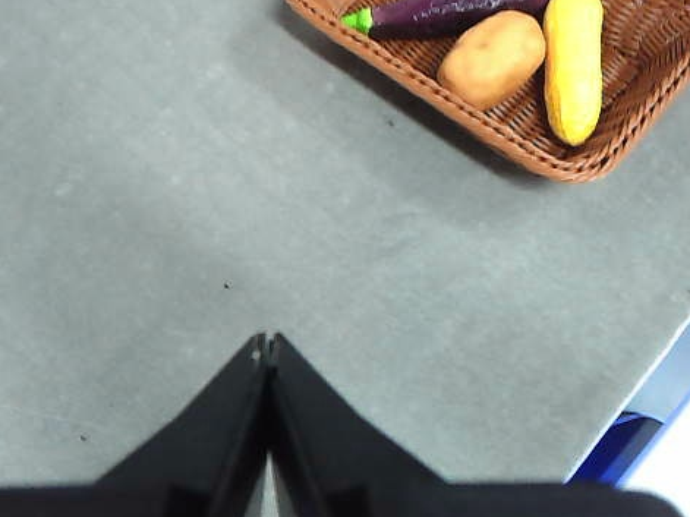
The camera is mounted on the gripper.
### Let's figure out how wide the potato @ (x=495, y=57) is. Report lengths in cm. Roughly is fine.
Approx. 6 cm.

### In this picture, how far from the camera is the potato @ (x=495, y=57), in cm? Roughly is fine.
Approx. 48 cm.

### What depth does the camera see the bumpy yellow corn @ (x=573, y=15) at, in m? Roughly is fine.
Approx. 0.49 m.

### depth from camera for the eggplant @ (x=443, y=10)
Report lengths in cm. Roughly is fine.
Approx. 53 cm.

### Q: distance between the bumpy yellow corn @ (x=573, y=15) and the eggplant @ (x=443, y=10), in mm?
Approx. 94 mm.

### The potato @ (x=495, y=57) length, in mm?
Approx. 79 mm.

